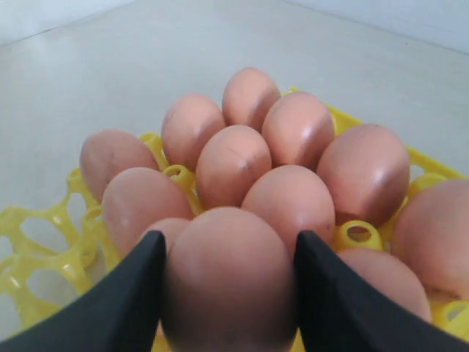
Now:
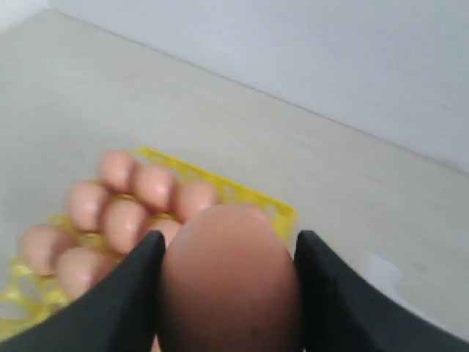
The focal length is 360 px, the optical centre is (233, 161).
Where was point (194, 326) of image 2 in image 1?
moved
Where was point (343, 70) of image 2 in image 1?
out of view
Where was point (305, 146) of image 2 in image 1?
out of view
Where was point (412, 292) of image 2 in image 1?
out of view
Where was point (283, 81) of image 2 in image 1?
out of view
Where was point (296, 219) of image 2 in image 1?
out of view
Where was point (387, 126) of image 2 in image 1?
out of view
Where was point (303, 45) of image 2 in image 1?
out of view
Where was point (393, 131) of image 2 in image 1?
out of view
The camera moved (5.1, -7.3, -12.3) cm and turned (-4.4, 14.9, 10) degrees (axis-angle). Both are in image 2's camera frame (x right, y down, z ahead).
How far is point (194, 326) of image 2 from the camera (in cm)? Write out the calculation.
Same point in image 1: it moved, so can't triangulate
Depth by eye ~ 8.7 cm
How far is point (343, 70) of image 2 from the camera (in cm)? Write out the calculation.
Same point in image 1: out of view, so can't triangulate
Depth by eye ~ 39.8 cm
